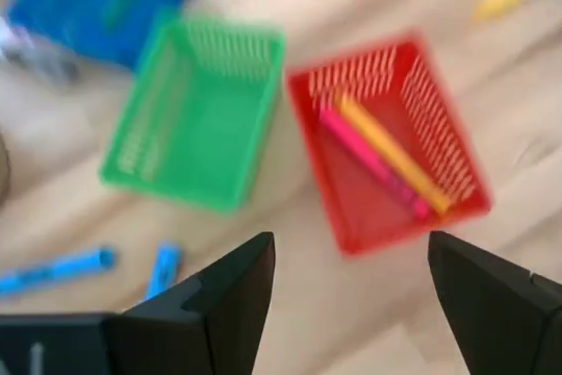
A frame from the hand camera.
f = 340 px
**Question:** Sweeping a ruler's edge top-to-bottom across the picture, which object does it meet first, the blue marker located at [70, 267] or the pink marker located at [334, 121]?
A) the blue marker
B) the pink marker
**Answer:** B

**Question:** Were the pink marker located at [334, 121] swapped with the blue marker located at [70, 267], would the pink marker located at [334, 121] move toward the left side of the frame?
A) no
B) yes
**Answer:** B

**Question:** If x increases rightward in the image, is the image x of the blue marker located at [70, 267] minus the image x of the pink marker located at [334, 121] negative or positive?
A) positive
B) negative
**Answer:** B

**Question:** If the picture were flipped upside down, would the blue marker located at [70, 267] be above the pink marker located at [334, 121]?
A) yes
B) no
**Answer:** A

